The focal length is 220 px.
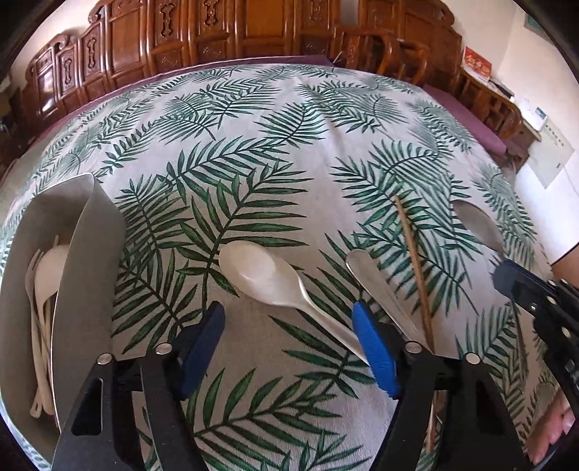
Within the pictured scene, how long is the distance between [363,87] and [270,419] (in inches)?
18.64

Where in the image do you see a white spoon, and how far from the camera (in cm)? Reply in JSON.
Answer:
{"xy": [263, 272], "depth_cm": 12.4}

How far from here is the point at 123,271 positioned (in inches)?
5.08

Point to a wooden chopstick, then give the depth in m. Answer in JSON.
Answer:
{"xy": [413, 253], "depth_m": 0.147}

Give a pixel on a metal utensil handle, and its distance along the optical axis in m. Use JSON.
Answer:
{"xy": [376, 283], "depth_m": 0.137}

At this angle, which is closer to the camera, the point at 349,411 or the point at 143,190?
the point at 349,411

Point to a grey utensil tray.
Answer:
(83,253)

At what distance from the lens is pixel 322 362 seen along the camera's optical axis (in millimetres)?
113

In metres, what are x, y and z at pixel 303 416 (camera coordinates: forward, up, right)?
(0.096, -0.093, 0.008)

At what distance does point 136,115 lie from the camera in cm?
24.3

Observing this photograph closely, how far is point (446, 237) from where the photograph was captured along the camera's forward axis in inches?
6.34

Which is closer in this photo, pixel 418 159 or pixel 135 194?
pixel 135 194

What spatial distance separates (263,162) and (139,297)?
0.485ft

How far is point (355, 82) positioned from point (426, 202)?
1.039ft

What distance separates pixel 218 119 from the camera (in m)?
0.224

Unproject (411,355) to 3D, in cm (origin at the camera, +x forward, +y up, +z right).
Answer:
(6.7, -4.0, 4.6)

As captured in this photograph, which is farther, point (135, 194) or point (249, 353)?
point (135, 194)

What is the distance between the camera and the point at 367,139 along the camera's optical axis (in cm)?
22.0

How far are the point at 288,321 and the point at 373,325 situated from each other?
2.05 inches

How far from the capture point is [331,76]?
331 millimetres

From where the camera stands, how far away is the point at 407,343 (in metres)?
0.074
